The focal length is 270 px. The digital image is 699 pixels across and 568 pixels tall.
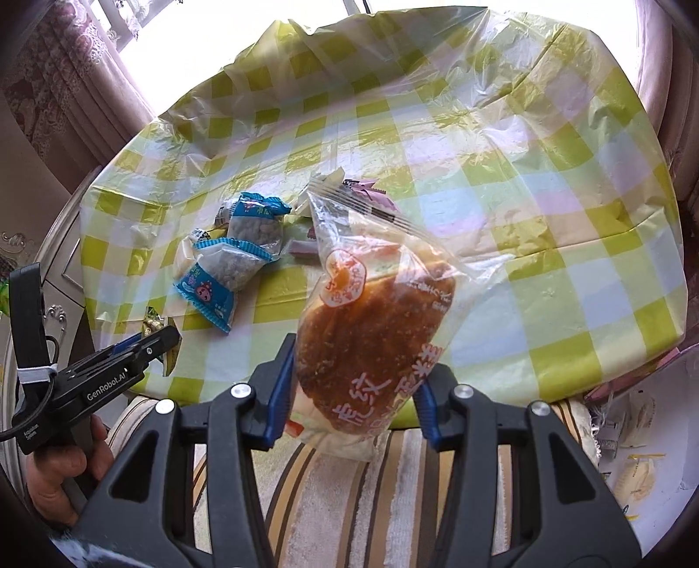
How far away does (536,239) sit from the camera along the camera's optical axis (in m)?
0.192

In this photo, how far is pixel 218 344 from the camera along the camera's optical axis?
0.780 feet

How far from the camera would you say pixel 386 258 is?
9.1 cm

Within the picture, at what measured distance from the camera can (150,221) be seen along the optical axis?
0.414m

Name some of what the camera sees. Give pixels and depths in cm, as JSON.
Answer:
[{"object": "bagged brown bread", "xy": [371, 323], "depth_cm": 8.4}]

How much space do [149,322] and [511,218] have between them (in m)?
0.344

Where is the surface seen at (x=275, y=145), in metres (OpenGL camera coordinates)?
(-0.140, 0.227, -0.429)

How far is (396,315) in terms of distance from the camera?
83mm

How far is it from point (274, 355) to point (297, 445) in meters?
0.086

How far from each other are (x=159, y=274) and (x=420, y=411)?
0.421 meters

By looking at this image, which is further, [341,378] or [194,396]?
[194,396]

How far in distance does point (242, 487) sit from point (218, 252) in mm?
230

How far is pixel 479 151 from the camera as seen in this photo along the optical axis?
26.6cm

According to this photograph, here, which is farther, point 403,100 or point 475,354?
point 403,100

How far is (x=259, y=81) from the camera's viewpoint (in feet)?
1.469

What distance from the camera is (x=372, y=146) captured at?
12.99 inches

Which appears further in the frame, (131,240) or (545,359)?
(131,240)

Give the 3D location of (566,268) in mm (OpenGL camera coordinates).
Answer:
(174, 3, -170)
